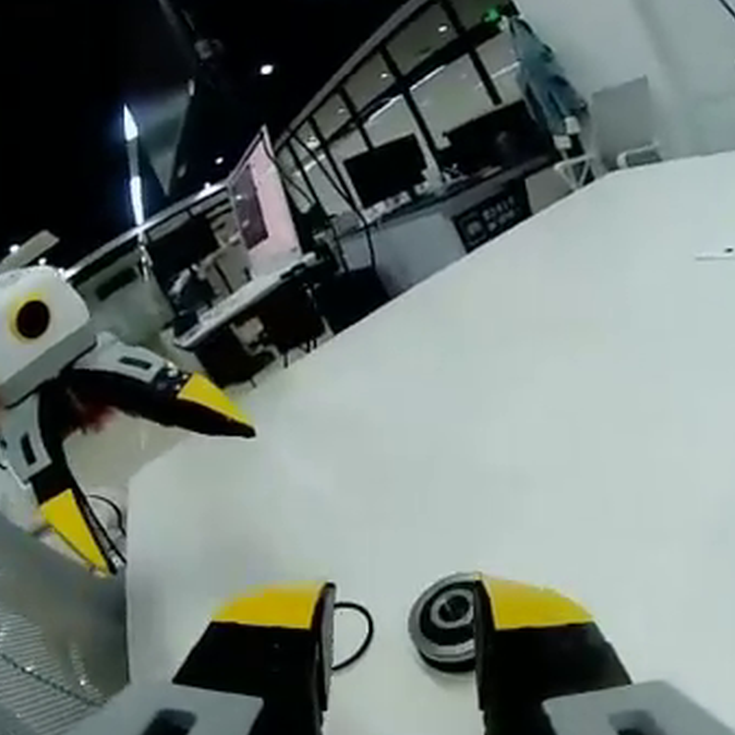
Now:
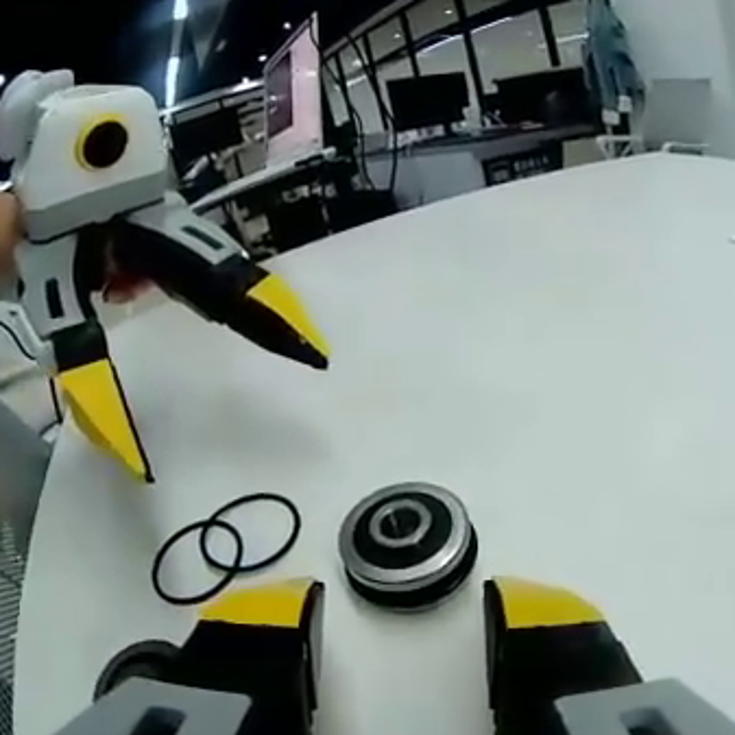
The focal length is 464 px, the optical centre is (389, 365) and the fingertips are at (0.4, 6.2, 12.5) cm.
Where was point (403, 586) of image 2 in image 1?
[465, 655]
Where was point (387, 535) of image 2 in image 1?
[445, 619]
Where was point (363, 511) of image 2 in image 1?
[423, 604]
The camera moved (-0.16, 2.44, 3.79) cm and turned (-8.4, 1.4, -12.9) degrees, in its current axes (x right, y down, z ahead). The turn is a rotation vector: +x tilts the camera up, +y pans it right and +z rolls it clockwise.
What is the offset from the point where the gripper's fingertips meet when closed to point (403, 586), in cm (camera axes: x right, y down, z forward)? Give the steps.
Match in image 1: (465, 655)
Lens distortion: too large to triangulate
Estimated depth: about 12.3 cm
Right of the camera: about 0.4 cm
Down from the camera: about 6.4 cm
Offset = (right, down, depth) - fingertips = (0.4, 6.4, 12.3) - (0.4, 6.2, 12.5) = (0.0, 0.2, -0.2) cm
Between the fingers? yes
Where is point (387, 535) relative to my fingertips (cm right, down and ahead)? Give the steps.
Match in image 1: (445, 619)
Lens distortion: too large to triangulate
Estimated depth: about 13.5 cm
Right of the camera: about -0.1 cm
Down from the camera: about 5.2 cm
Offset = (right, down, depth) - fingertips = (-0.1, 5.2, 13.5) - (0.4, 6.2, 12.5) = (-0.5, -1.0, 1.0) cm
Between the fingers? maybe
